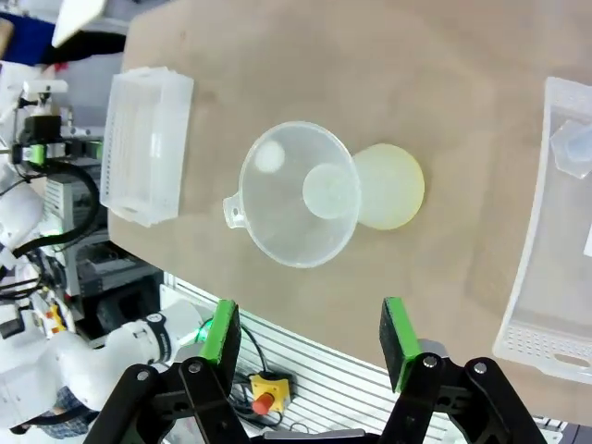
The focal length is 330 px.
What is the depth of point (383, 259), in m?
0.425
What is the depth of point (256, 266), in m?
0.537
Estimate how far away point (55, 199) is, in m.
1.413
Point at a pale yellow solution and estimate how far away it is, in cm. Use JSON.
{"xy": [391, 176], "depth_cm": 36.4}
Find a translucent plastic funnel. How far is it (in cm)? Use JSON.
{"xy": [297, 199], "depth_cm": 27.5}
